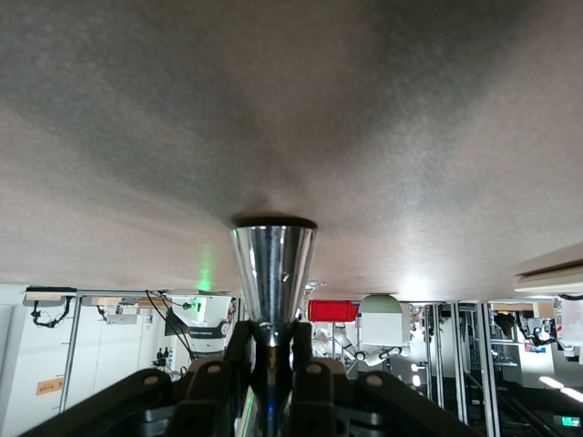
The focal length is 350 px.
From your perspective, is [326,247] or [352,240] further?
[326,247]

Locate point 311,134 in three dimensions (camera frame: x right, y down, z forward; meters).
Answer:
(0.003, -0.018, 0.072)

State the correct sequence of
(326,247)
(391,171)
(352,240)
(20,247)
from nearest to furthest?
(391,171) → (352,240) → (326,247) → (20,247)

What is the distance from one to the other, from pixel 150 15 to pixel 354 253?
20.5 centimetres

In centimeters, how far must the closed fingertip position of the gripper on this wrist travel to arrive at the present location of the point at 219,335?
107.3

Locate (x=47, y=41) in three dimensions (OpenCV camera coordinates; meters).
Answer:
(-0.033, -0.025, 0.048)

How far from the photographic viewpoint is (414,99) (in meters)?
0.060

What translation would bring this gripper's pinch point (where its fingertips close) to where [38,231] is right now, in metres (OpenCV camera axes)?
(-0.120, -0.057, 0.015)

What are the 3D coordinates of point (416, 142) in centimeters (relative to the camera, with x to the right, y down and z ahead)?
(2.6, -1.7, 7.5)

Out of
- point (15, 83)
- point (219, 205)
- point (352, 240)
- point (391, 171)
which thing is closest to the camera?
point (15, 83)

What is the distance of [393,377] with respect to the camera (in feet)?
0.368

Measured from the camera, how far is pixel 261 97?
6.0 centimetres

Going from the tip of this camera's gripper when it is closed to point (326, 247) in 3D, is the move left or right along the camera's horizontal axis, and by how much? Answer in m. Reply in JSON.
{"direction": "right", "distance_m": 0.030}

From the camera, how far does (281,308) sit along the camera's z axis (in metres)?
0.140

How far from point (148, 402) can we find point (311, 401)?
4.9cm

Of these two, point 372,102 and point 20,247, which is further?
point 20,247

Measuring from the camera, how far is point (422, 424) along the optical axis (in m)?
0.090

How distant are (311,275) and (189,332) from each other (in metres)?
0.890

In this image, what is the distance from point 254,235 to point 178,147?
0.202 feet

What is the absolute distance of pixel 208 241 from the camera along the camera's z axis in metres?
0.200

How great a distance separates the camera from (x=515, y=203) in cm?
11.7

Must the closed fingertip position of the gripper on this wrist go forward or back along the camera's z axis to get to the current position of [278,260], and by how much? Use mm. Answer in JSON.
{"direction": "back", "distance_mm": 28}

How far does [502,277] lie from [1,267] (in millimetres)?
556

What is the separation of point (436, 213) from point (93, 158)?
0.113 m

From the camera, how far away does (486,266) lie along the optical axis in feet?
0.955

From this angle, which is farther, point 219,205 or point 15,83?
point 219,205

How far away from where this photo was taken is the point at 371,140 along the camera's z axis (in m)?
0.075
